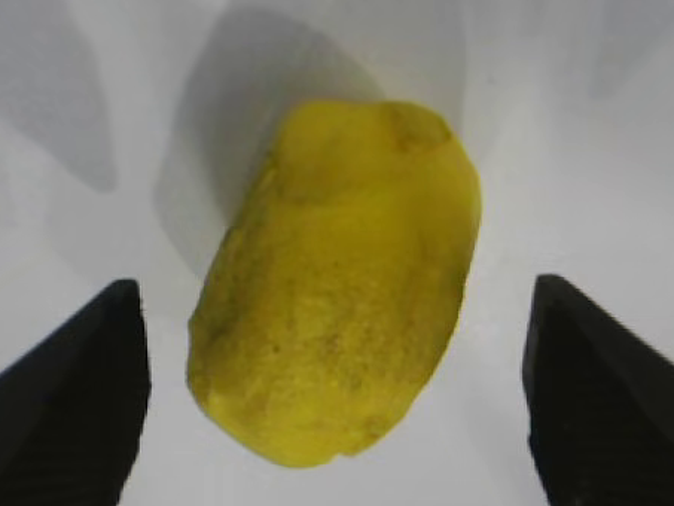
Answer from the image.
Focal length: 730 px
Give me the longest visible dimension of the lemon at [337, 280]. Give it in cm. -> 7 cm.
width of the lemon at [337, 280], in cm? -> 4 cm.
